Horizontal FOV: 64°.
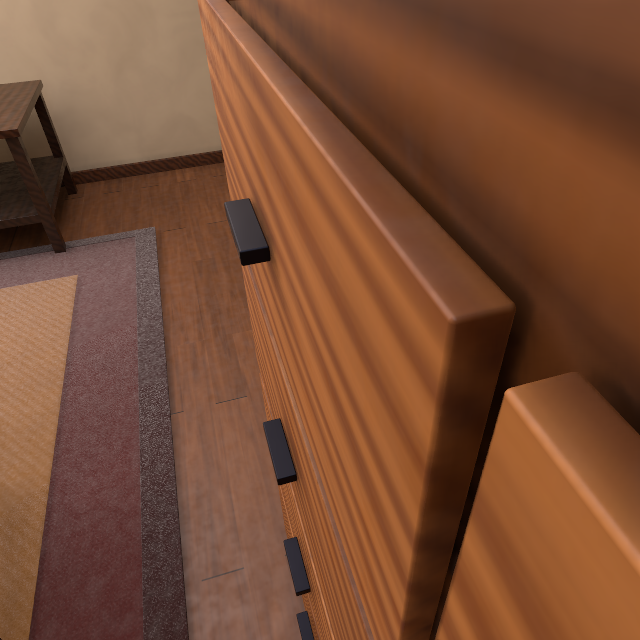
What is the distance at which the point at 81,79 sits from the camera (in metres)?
3.430

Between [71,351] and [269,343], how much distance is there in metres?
1.982

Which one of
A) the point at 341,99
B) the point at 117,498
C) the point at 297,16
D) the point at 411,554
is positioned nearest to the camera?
the point at 411,554

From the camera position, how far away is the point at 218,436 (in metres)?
1.970

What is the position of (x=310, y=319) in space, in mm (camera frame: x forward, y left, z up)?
(339, 6, 0)

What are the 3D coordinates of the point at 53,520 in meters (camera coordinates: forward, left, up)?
(1.714, 0.889, -0.669)

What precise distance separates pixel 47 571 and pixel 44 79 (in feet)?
10.202

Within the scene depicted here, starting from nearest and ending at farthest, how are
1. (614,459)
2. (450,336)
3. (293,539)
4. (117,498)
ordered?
(614,459)
(450,336)
(293,539)
(117,498)

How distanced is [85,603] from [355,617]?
141.9 cm

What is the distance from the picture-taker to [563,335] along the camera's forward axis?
131 millimetres

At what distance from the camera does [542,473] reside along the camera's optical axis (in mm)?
106

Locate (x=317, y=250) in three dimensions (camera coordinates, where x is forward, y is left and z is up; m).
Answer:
(0.273, 0.001, 0.037)

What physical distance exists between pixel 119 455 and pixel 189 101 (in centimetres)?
275.1

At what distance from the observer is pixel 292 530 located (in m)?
1.130

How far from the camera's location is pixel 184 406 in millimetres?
2092

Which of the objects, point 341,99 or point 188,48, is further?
point 188,48

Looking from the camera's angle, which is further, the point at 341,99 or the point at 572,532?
the point at 341,99

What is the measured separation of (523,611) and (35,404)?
2.335 m

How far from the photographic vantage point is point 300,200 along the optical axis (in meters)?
0.289

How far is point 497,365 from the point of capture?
150 mm

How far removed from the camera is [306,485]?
0.604m

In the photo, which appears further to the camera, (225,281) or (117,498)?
(225,281)

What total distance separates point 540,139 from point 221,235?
10.197ft
